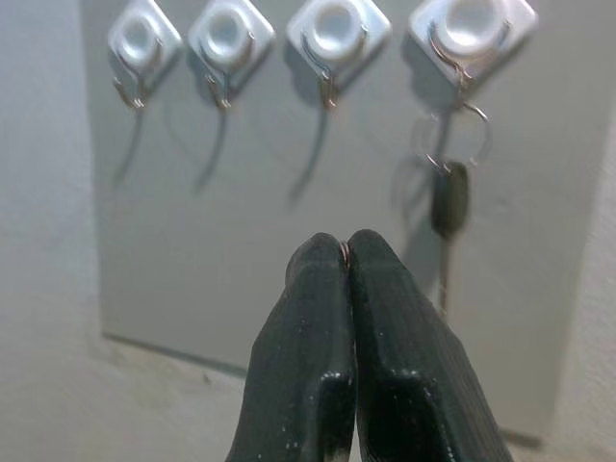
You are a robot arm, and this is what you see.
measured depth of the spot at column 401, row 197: 186 millimetres
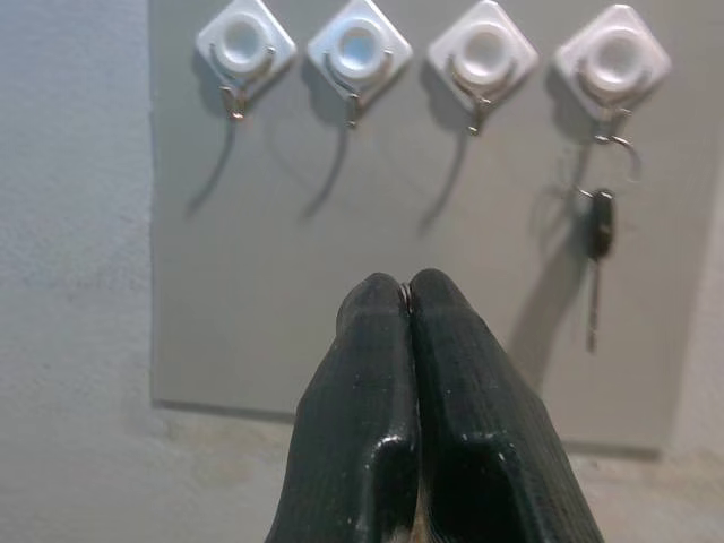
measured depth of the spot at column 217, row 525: 264 millimetres
